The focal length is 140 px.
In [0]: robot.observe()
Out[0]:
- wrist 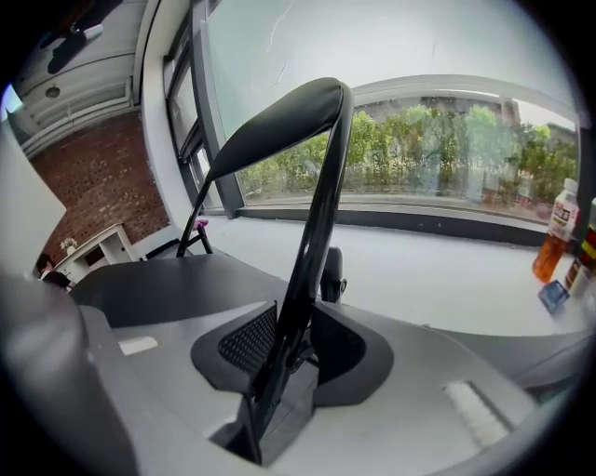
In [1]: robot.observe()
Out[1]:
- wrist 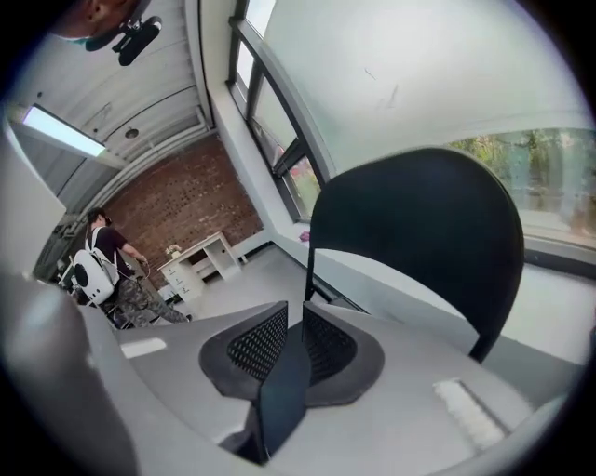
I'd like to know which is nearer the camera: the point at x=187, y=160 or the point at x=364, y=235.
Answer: the point at x=364, y=235
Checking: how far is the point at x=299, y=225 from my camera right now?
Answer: 1.601 meters
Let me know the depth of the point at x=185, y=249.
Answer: 2.158 meters
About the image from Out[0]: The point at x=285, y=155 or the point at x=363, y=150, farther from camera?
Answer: the point at x=285, y=155
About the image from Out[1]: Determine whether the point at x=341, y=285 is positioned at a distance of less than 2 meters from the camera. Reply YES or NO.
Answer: YES
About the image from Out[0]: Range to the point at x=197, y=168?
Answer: 1.232 meters
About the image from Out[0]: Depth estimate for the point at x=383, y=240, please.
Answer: 0.317 meters
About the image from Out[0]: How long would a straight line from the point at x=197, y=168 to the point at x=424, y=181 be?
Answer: 1.764 meters
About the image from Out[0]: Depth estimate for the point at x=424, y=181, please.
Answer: 0.326 meters
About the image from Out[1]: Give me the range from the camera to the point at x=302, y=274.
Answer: 1.368 meters
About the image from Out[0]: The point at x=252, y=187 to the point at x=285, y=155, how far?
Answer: 0.307 meters
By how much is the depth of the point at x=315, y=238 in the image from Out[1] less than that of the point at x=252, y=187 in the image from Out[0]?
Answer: 0.392 meters
